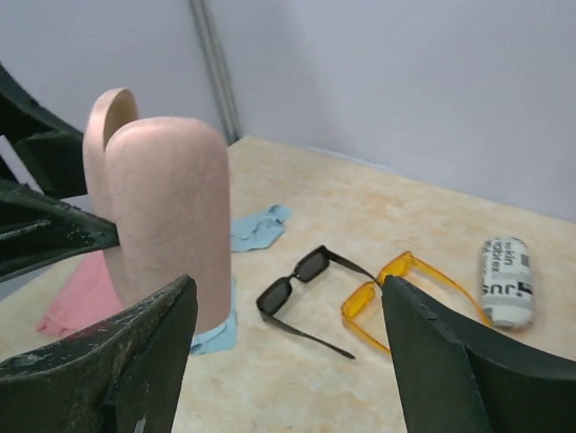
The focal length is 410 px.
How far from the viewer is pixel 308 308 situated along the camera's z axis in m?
0.59

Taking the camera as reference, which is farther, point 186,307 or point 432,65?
point 432,65

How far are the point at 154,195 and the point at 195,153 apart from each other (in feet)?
0.10

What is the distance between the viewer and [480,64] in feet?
2.00

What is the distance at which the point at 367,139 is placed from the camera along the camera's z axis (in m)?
0.83

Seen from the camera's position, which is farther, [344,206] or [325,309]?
[344,206]

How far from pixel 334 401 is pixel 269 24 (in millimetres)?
698

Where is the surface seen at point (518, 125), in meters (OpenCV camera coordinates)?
(0.357, -0.141, 0.621)

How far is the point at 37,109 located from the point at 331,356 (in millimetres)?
421

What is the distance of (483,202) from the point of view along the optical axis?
71.1cm

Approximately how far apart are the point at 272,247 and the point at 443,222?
0.29 metres

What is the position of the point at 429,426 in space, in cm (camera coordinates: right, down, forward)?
(3.4, 5.0, 9.5)

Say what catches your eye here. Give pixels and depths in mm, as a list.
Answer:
- black-framed sunglasses (311,264): 621 mm
- blue cloth (259,229): 744 mm
- orange-framed sunglasses (359,300): 556 mm
- pink cloth (75,299): 659 mm

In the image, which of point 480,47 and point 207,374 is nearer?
point 207,374

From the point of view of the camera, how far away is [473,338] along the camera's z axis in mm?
85

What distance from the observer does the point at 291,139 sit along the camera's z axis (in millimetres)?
971

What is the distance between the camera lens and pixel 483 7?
0.57m

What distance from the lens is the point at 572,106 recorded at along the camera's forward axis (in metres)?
0.56
